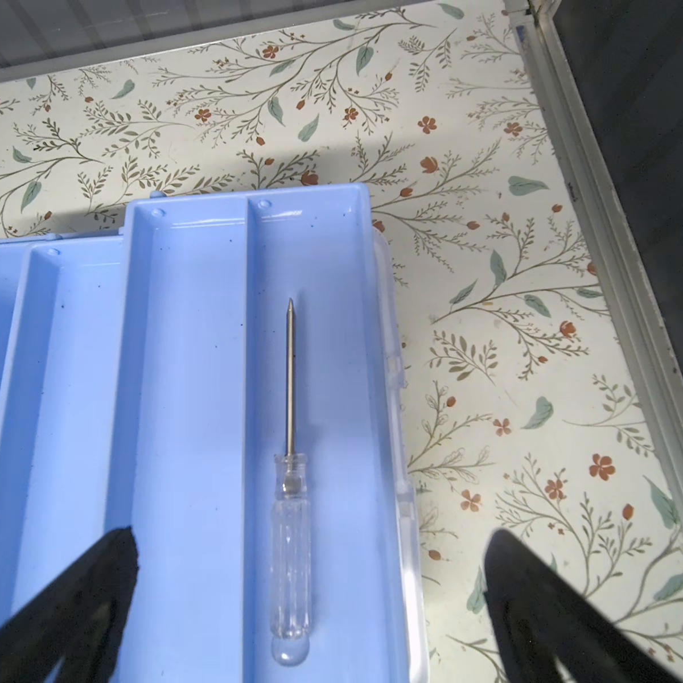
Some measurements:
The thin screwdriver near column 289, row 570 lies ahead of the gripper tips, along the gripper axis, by 0.037 m.
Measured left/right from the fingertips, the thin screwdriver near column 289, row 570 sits 0.007 m to the left.
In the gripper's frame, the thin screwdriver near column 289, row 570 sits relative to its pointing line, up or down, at 0.064 m down.
